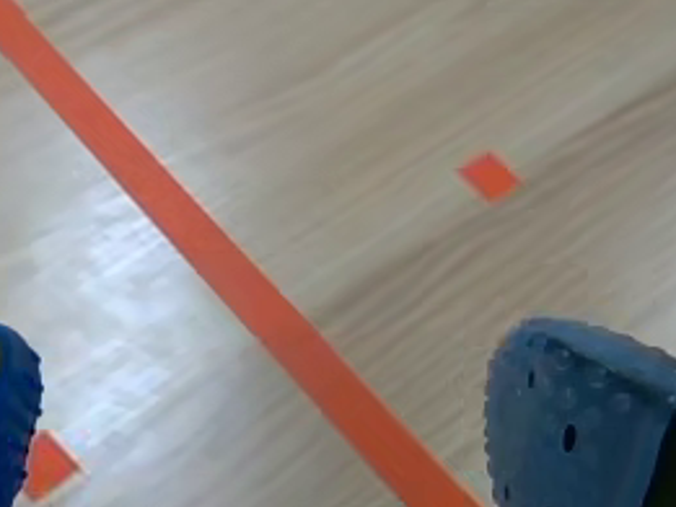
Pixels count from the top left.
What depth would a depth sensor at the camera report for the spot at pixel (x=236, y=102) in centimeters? approx. 44.2 centimeters
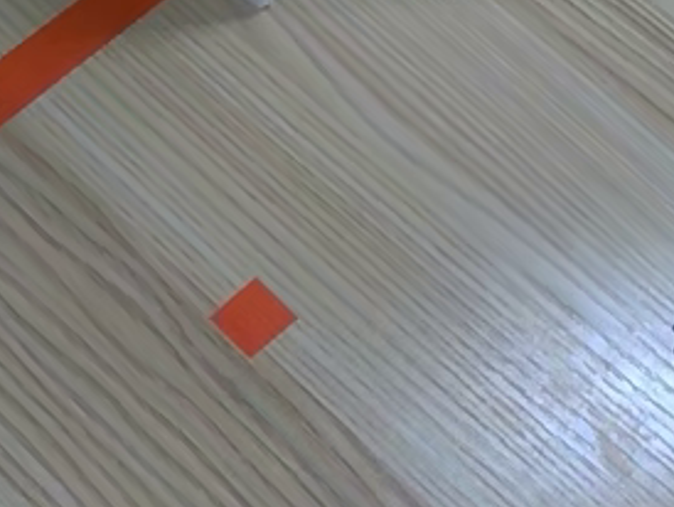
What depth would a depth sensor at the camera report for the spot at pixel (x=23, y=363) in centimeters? approx. 29.8 centimeters
